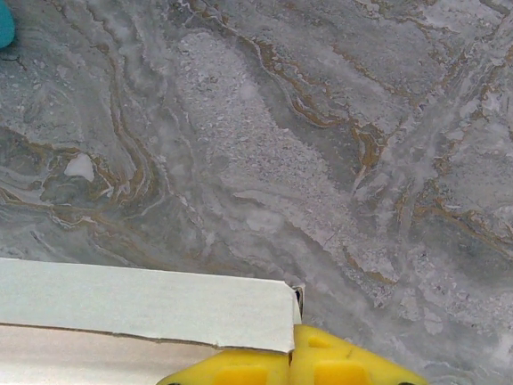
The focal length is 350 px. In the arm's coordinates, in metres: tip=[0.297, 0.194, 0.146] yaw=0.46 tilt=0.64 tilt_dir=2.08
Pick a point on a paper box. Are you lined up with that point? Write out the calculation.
Paper box: at (84, 327)
Going straight down, the gripper lands at: (297, 311)
Offset right in the picture: about -0.045 m
Offset up in the picture: about 0.008 m (measured parallel to the ground, though from here the point appears below the landing spot)
Picture right, in the arm's axes = (cos(yaw), sin(yaw)) = (cos(0.46), sin(0.46)) = (0.896, 0.444)
Picture up, in the arm's axes = (-sin(yaw), cos(yaw)) = (-0.444, 0.896)
Move = offset right * picture right + offset up * picture up = -0.045 * (0.896, 0.444) + 0.008 * (-0.444, 0.896) = (-0.044, -0.013) m
New position = tip + move = (0.297, 0.194) + (-0.044, -0.013) = (0.253, 0.181) m
Length of the move = sqrt((-0.044)^2 + (-0.013)^2) = 0.046 m
Lined up (within 0.02 m)? 0.046 >= 0.02, so no
